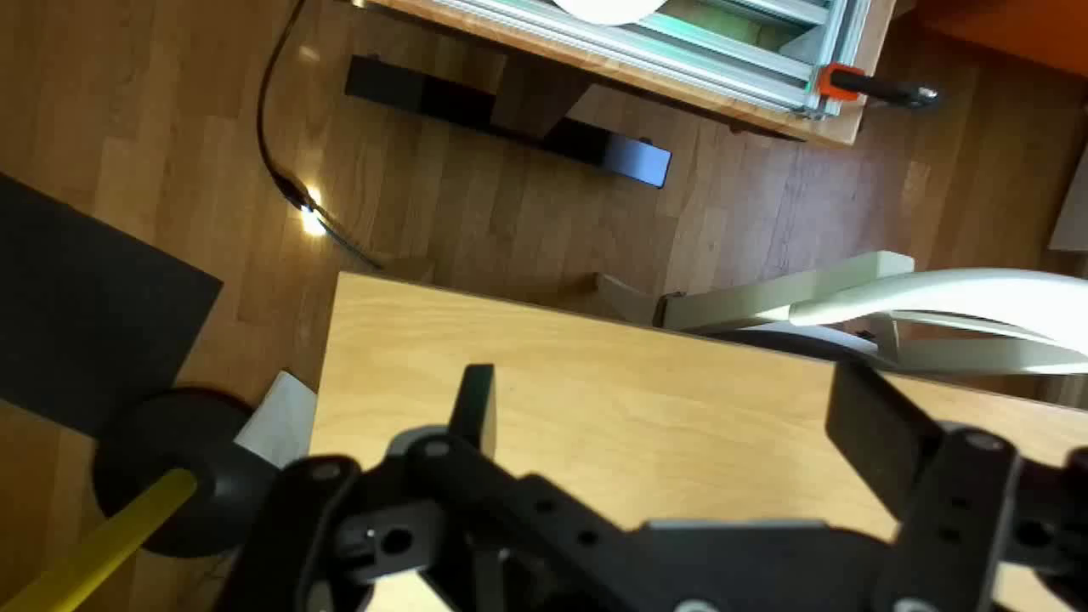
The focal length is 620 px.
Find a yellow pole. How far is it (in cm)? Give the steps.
Pixel: (70, 580)
Edge pixels: (89, 534), (116, 567)
Size in pixels = sqrt((116 - 89)^2 + (567 - 534)^2) = 43 px
True size ≈ 6.4 cm
Depth = focal length * true size / size in pixels = 620 * 6.4 / 43 = 92.3 cm
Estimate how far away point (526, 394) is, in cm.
59.2
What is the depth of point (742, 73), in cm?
59.7
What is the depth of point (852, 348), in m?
0.86
